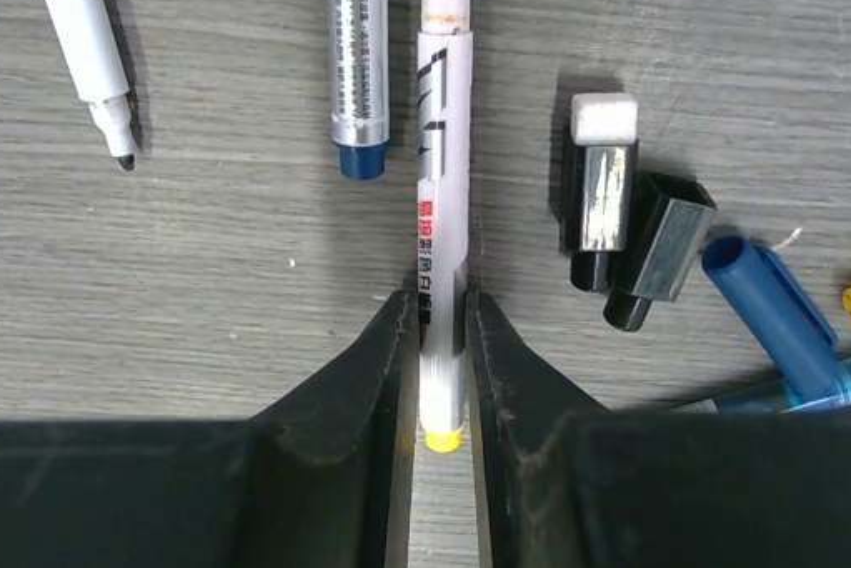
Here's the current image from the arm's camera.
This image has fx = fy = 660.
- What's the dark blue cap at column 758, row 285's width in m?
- 0.015 m
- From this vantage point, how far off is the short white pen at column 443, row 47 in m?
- 0.116 m
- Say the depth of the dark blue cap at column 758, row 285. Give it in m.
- 0.135 m
